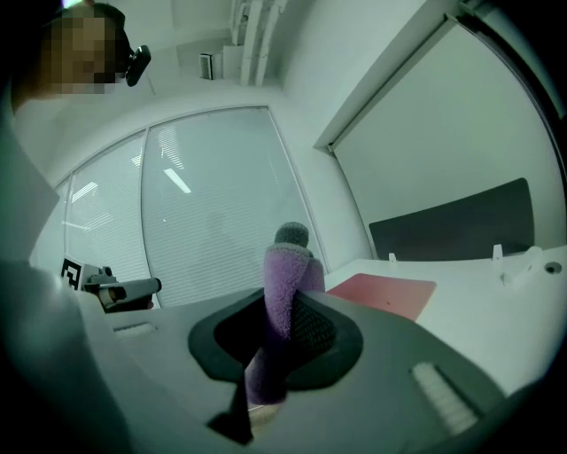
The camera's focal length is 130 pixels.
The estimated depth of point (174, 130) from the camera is 84.0 centimetres.
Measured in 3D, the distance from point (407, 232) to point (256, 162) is 106.5 centimetres.
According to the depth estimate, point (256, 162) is 95.4 centimetres from the camera.
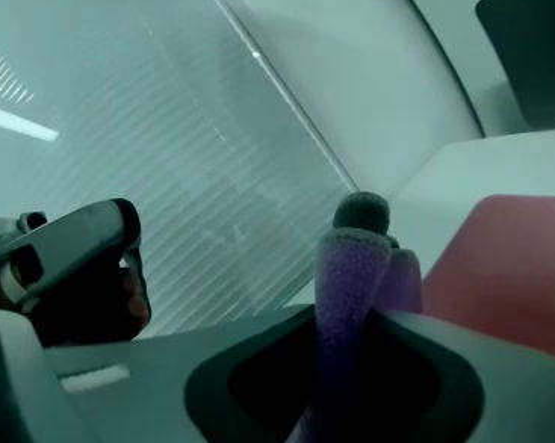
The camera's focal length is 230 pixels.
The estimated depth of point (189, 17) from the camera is 36.3 centimetres.
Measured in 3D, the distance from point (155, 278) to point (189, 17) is 50.2 centimetres.
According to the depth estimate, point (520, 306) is 12.0 centimetres from the camera.
